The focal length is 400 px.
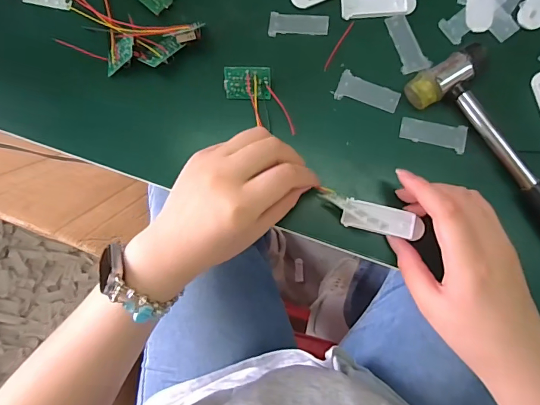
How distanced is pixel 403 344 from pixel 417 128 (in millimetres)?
276

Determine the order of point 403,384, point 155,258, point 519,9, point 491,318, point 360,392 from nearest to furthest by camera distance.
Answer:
point 491,318 → point 155,258 → point 519,9 → point 360,392 → point 403,384

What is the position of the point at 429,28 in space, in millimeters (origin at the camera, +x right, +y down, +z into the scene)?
(125, -136, 307)

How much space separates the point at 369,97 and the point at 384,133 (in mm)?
30

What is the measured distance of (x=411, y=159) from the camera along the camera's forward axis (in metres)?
0.304

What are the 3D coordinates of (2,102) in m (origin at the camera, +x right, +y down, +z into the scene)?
(-0.229, -0.086, 0.338)

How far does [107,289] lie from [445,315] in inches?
8.60

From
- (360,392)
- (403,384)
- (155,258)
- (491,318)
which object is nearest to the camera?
(491,318)

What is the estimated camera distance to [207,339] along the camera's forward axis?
485 millimetres

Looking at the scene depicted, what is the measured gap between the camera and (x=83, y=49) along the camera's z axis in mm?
329

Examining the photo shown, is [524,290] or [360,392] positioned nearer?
[524,290]

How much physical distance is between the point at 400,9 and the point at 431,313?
22.8 cm

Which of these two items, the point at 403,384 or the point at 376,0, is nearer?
the point at 376,0

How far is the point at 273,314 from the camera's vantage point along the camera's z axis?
0.531 metres

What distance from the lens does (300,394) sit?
0.342 meters

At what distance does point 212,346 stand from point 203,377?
0.034 meters

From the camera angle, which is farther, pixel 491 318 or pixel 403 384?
pixel 403 384

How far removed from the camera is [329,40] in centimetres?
31.5

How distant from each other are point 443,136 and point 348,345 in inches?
12.53

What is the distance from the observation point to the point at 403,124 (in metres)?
0.305

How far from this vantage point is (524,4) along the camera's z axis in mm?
300

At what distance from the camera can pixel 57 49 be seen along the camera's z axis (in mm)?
333

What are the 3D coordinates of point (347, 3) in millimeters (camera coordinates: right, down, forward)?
(63, -159, 313)
